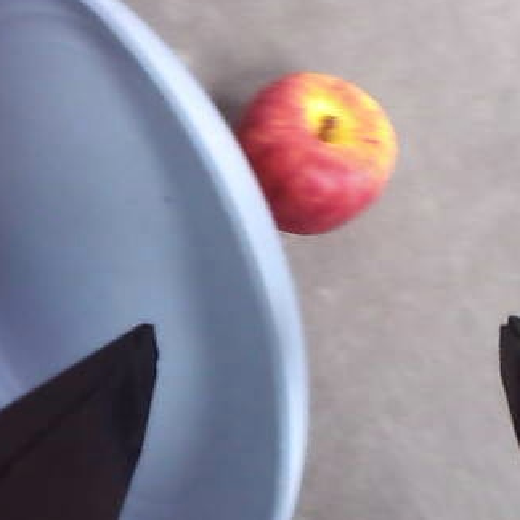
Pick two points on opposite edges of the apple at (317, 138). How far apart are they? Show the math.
True span ≈ 7.4 cm
Edge pixels: (288, 74), (354, 217)
Span in pixels = √((354 − 288)² + (217 − 74)²) = 157 px
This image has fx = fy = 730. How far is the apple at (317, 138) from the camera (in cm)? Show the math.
Depth = focal length × true span / span in pixels = 730 × 7.4 / 157 = 34.4 cm
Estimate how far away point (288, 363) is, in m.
0.156
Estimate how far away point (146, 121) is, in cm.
18.9
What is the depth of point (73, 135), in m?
0.209
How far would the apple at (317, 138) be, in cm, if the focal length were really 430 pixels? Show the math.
Depth = focal length × true span / span in pixels = 430 × 7.4 / 157 = 20.3 cm
